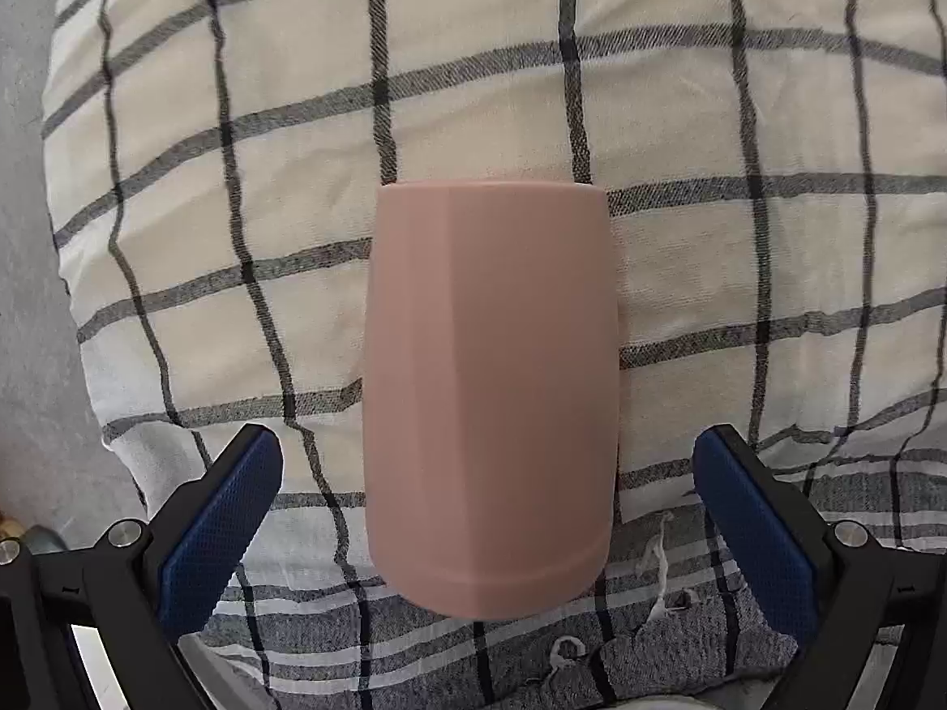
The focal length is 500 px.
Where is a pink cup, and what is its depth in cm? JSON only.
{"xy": [490, 395], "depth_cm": 10.2}
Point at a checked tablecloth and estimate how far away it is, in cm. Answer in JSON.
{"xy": [696, 63], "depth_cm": 13.9}
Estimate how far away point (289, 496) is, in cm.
18.8
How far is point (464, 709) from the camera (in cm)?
17.2
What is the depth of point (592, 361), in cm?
11.2
